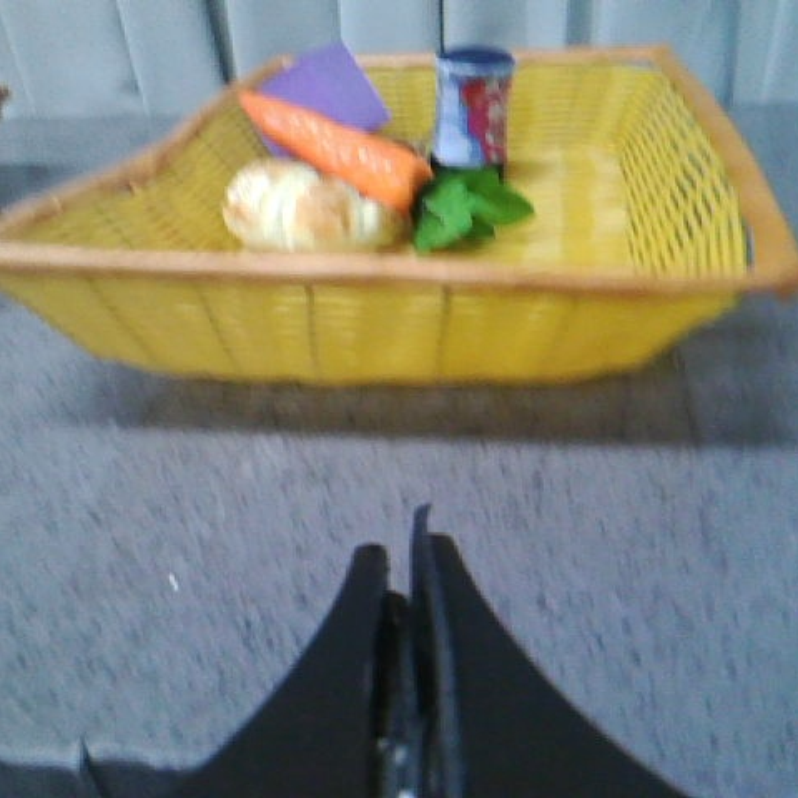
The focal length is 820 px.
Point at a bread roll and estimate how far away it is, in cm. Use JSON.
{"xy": [283, 206], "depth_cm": 40.2}
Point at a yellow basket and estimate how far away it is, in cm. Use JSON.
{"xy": [649, 192], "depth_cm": 43.7}
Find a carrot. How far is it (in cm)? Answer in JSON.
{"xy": [386, 173], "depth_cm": 44.0}
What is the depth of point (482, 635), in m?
0.09
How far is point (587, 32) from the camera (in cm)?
67.9
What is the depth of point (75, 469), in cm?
30.9
